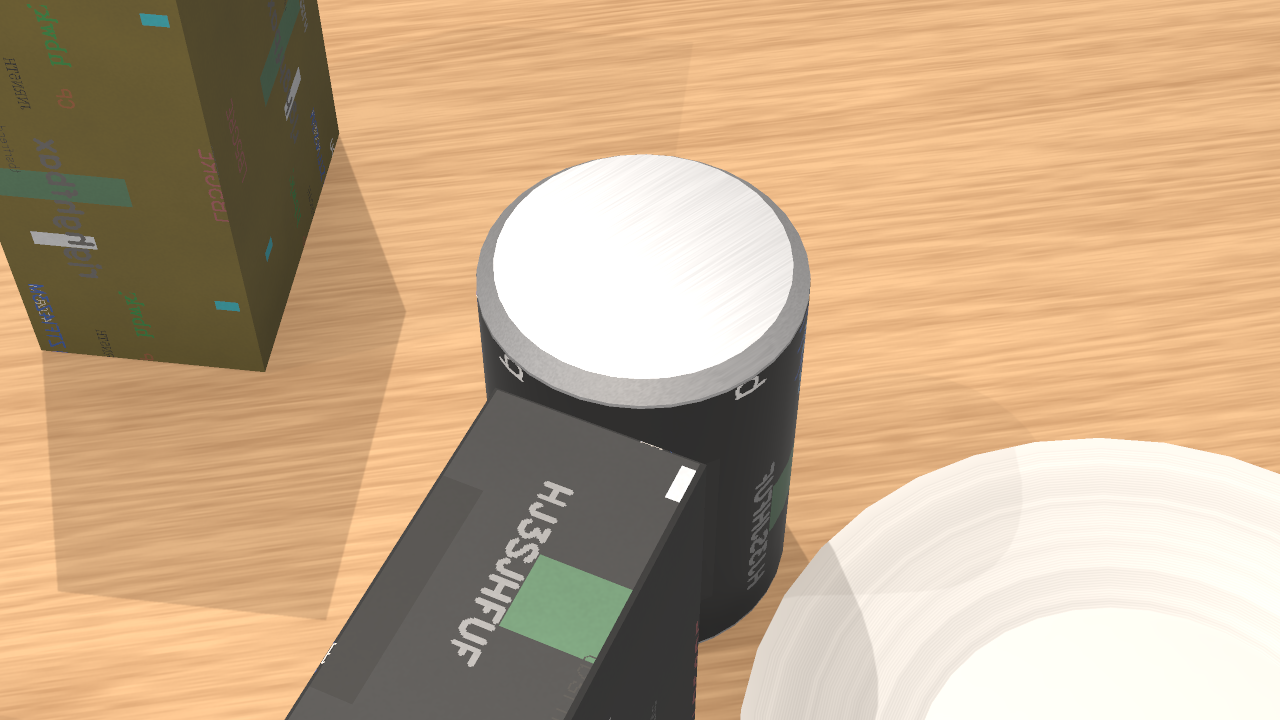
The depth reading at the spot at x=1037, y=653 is 19.2 inches.
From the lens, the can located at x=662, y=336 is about 16.3 inches away.
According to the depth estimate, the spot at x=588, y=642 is 10.9 inches from the camera.
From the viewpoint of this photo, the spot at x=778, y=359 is 16.4 inches away.
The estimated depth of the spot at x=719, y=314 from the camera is 16.4 inches.
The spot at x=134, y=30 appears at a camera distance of 17.7 inches.
